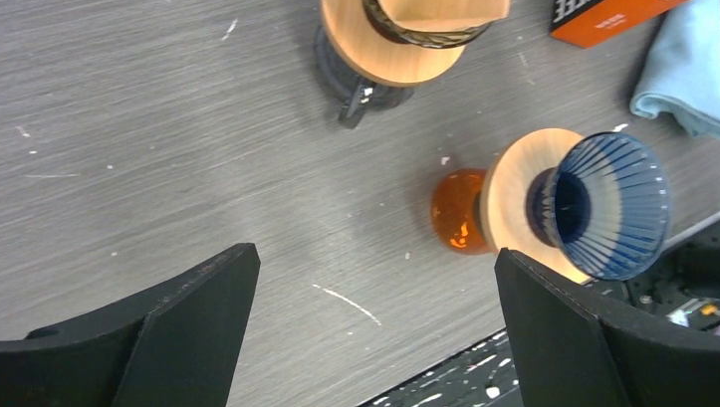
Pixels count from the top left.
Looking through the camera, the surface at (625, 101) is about 50.9 cm away.
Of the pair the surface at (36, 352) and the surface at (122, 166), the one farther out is the surface at (122, 166).
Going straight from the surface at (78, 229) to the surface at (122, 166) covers 6.2 cm.
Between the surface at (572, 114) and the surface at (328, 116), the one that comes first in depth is the surface at (328, 116).
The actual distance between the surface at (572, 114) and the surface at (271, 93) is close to 34.0 cm.
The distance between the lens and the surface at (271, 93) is 40.5 cm.
